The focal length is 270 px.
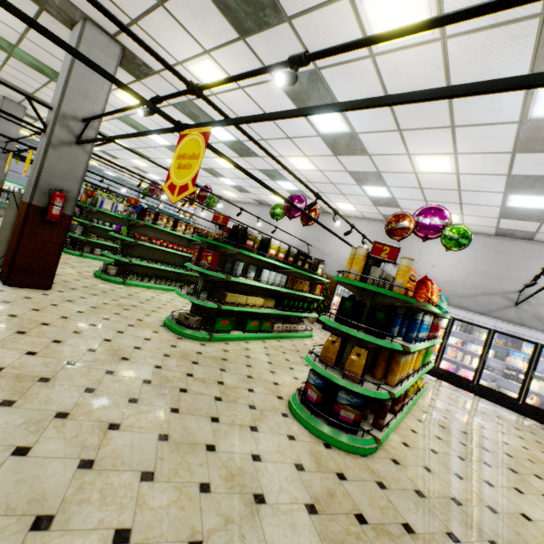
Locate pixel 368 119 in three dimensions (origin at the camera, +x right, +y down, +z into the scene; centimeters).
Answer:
(183, -290, 517)

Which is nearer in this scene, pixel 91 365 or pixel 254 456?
pixel 254 456

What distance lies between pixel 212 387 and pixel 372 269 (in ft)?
8.71

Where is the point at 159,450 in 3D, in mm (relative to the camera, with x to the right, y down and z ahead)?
(-955, 1517, 2307)

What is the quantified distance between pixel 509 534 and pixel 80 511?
3761mm

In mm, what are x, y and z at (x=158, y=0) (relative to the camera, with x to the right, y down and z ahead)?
(-1664, -3982, 3988)

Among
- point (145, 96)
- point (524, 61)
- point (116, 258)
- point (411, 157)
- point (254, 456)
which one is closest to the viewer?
point (254, 456)

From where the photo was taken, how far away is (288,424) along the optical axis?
3328 mm

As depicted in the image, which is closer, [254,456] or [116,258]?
[254,456]

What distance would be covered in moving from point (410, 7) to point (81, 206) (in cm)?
1472

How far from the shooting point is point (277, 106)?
5.67 m

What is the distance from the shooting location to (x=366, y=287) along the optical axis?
327cm

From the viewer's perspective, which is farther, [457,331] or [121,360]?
[457,331]

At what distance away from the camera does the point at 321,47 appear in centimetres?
391

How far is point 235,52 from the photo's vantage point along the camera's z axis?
14.8 feet

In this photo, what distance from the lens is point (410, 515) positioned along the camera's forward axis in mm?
2473

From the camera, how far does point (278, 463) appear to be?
8.54 ft

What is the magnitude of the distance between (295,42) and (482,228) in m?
8.23

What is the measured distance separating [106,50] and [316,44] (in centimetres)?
409

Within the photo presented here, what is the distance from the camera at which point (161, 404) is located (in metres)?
2.95

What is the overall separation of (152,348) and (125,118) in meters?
8.39

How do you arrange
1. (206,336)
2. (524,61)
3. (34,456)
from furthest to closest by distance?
(206,336), (524,61), (34,456)

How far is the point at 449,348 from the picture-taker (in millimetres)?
8914
